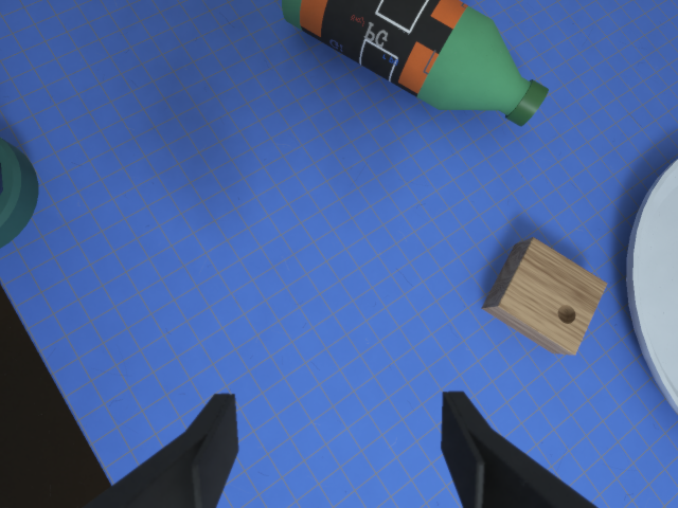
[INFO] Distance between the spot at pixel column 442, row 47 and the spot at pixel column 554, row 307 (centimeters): 19.1 centimetres
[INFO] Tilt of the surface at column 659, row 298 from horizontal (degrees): 0 deg
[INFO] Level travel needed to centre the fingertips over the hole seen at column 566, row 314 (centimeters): 17.2 centimetres
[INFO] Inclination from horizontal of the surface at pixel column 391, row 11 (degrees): 31 deg
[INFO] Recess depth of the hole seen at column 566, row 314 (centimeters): 0.9 centimetres
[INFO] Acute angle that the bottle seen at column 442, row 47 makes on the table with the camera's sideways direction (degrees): 30 deg
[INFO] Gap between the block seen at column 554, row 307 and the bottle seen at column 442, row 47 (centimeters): 8.3 centimetres
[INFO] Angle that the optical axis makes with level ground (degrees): 77 deg
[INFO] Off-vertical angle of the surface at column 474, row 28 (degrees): 90 deg
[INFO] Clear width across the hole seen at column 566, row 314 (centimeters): 1.3 centimetres
